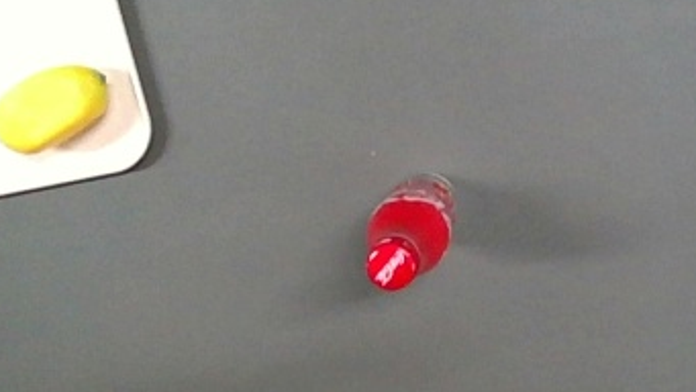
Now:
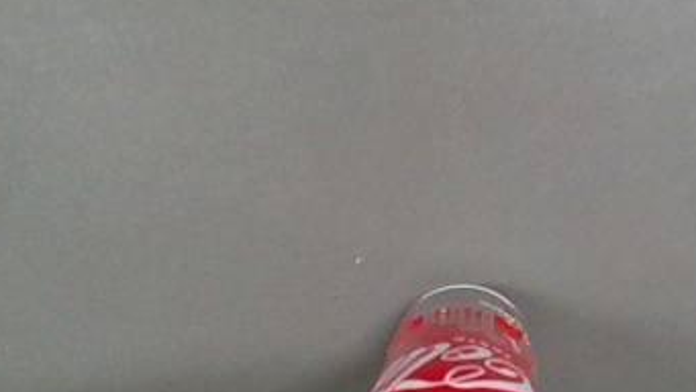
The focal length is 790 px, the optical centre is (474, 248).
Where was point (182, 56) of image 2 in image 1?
[275, 53]
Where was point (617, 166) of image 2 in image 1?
[503, 96]
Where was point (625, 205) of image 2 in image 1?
[509, 117]
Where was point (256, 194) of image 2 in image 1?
[318, 122]
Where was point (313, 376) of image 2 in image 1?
[353, 215]
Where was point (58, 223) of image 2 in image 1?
[219, 143]
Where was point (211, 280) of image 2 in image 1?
[298, 168]
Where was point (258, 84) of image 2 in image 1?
[315, 65]
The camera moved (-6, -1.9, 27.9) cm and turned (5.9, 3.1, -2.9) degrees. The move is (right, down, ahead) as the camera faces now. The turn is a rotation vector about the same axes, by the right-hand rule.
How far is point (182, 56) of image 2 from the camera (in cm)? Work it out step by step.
Same point in image 1: (275, 53)
Lens distortion: small
With the camera's turn undone = (275, 53) rotated by (-5.9, -3.1, 2.9) degrees = (242, 124)
Disparity in y = 124 - 56 = 68 px
Pixels from centre = 124 - 248 = -124 px
Depth = (focal length · move down - pixels from centre · move ahead) / disparity = (790 · (-1.9) - (-124) · 27.9) / 68 = (-1501 - (-3459.6)) / 68 = 1958.6 / 68 = 28.8 cm
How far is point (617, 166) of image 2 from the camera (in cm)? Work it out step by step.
Same point in image 1: (503, 96)
Lens distortion: small
With the camera's turn undone = (503, 96) rotated by (-5.9, -3.1, 2.9) degrees = (466, 180)
Disparity in x = 466 - 617 = -151 px
Pixels from centre = 466 - 474 = -8 px
Depth = (focal length · move right - pixels from centre · move ahead) / disparity = (790 · (-6) - (-8) · 27.9) / (-151) = (-4740 - (-223.2)) / (-151) = -4516.8 / (-151) = 29.9 cm
